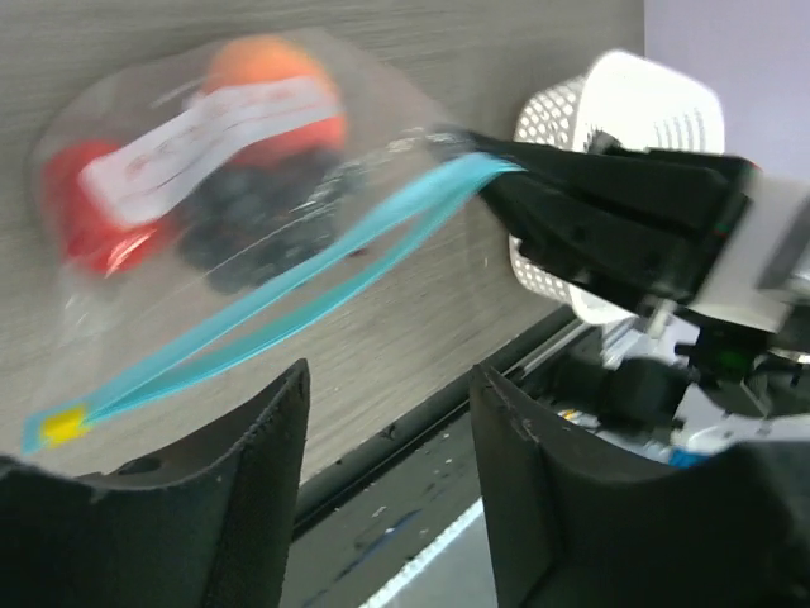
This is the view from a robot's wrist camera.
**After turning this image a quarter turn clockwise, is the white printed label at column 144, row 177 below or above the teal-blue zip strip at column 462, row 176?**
Above

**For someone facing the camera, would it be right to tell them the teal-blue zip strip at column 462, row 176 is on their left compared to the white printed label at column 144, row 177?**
Yes

